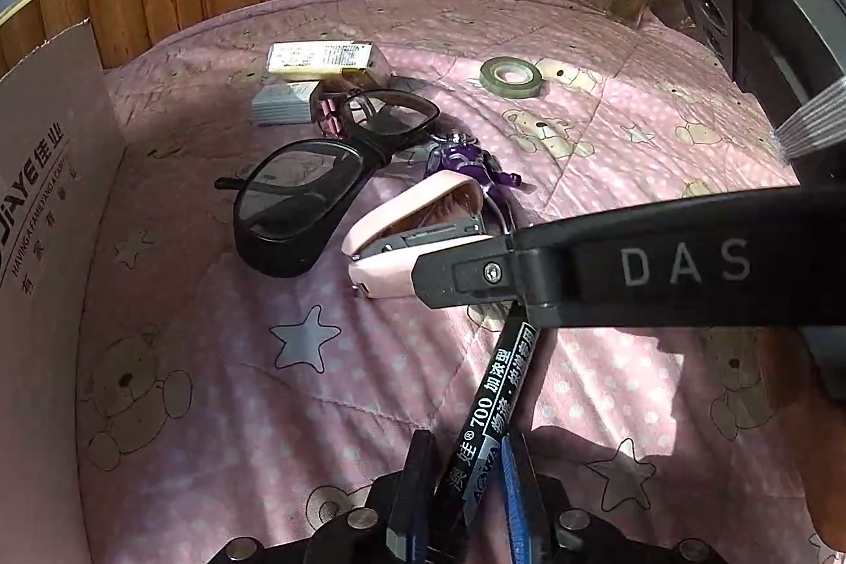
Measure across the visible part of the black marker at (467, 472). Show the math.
Actual size ~ 1.3 cm
Edges: (448, 465), (488, 481)
Size in the image = sqrt((488 - 448)**2 + (481 - 465)**2) = 43 px
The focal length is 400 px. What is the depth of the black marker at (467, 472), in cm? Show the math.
Distance = focal length * actual size / size in the image = 400 * 1.3 / 43 = 12.1 cm
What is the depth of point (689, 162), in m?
0.254
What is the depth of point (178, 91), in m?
0.244
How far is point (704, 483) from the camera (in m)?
0.130
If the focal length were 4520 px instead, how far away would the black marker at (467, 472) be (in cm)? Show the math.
Distance = focal length * actual size / size in the image = 4520 * 1.3 / 43 = 136.7 cm
